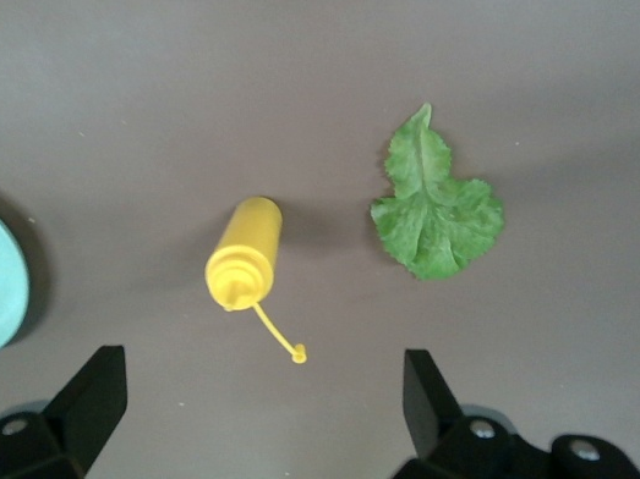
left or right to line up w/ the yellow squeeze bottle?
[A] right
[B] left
B
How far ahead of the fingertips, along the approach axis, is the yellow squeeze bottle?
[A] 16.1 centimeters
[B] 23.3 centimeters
A
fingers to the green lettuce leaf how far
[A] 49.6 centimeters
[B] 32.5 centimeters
B
